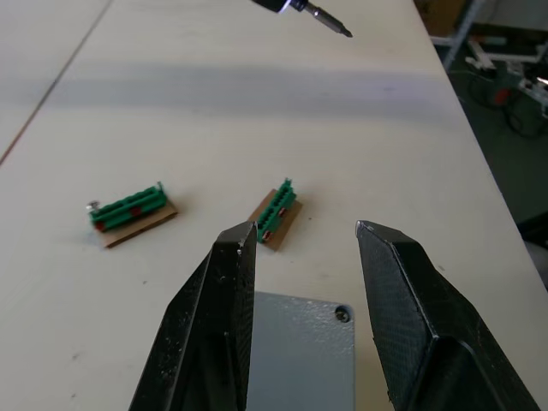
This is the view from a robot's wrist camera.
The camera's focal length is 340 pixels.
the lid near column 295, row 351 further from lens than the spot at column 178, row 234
No.
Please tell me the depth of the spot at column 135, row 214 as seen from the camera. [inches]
About 8.6 in.
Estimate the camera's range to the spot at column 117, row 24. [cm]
About 38.3 cm.
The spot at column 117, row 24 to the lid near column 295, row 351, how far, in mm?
About 408 mm.
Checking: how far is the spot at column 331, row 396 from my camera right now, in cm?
About 12.6 cm.
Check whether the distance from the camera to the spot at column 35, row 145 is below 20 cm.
No.
